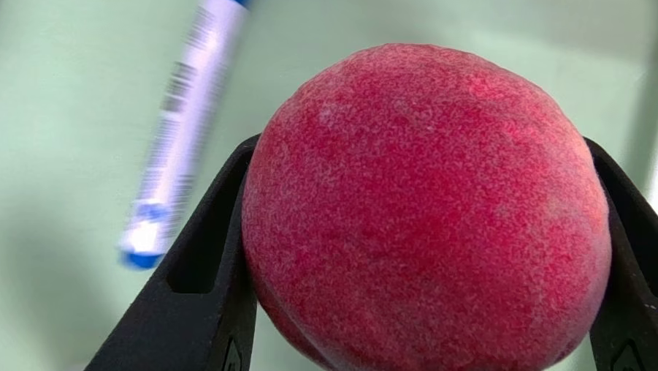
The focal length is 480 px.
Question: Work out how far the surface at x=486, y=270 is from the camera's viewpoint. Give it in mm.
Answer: 73

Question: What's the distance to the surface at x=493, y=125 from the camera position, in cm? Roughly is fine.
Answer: 8

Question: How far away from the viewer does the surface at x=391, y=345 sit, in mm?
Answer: 76

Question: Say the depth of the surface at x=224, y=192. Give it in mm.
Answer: 110

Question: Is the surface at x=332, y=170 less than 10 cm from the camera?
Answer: Yes.

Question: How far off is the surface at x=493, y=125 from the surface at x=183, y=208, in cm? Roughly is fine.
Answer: 15

